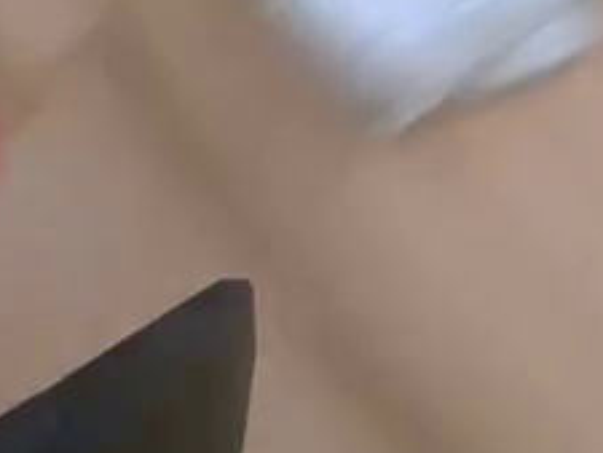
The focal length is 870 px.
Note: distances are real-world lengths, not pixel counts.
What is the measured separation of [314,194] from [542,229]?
104 mm

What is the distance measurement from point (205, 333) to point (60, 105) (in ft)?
1.048

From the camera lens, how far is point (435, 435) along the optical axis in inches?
13.99

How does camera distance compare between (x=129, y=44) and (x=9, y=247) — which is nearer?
(x=9, y=247)

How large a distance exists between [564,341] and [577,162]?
0.086 metres

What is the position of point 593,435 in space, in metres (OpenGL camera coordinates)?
(0.123, -0.087, -0.360)

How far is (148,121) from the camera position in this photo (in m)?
0.388

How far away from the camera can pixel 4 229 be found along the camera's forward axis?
1.209ft

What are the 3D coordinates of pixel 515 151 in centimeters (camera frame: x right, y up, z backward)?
(10.1, 3.5, -39.8)

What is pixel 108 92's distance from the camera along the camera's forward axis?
391 mm

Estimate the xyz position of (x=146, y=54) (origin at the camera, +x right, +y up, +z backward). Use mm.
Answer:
(-69, 78, -398)

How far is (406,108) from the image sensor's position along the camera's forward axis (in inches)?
15.03

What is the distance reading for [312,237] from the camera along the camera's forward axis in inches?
14.87

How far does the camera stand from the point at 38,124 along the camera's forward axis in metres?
0.384

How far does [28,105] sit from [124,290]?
9.3 cm

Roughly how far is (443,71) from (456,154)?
0.145 ft

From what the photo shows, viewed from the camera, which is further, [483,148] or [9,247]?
[483,148]

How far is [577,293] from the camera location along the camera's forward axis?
14.91 inches

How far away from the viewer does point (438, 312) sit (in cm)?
37.1

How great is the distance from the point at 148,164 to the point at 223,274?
0.193 ft
